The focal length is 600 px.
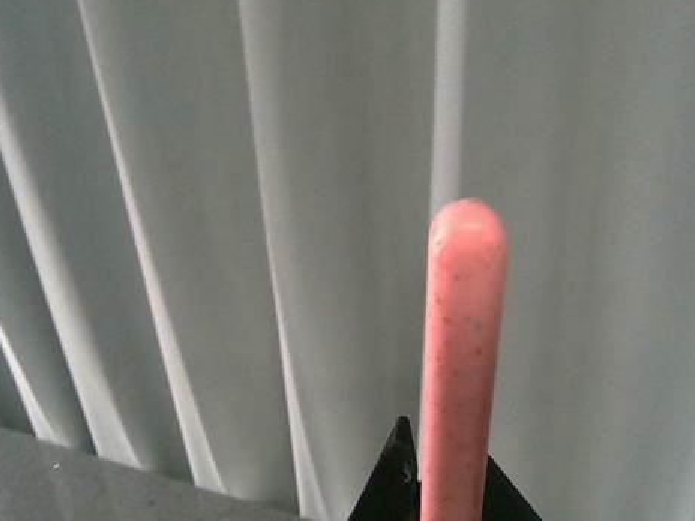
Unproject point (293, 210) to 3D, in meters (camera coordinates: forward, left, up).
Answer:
(0.440, 0.039, 0.035)

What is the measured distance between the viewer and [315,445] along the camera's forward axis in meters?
0.538

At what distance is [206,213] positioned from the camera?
501 mm

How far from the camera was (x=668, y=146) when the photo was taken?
0.354 meters

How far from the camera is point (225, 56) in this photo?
17.13 inches

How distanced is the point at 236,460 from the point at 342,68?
0.428 metres

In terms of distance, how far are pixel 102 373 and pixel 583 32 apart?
0.547 m

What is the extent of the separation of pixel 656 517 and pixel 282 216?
0.375m

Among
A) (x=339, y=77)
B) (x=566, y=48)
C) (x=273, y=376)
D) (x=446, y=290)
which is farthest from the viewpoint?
(x=273, y=376)

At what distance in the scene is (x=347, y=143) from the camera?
1.397 ft

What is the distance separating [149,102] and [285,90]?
0.393 ft

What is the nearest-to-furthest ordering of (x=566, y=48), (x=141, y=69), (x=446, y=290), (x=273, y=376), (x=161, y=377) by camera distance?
(x=446, y=290) < (x=566, y=48) < (x=141, y=69) < (x=273, y=376) < (x=161, y=377)

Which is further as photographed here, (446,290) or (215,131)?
(215,131)

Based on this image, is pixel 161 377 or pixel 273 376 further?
pixel 161 377

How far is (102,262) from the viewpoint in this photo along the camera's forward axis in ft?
1.890

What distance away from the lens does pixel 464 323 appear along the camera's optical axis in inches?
2.48

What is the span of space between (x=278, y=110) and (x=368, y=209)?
0.098m

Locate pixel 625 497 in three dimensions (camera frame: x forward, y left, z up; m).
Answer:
(0.471, -0.228, -0.195)

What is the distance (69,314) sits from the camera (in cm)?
60.6

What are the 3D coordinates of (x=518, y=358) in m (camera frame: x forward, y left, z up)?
(0.430, -0.125, -0.071)

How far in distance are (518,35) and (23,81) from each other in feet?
1.291

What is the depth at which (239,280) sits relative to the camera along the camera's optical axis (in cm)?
53.2

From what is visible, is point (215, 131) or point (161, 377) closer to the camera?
point (215, 131)
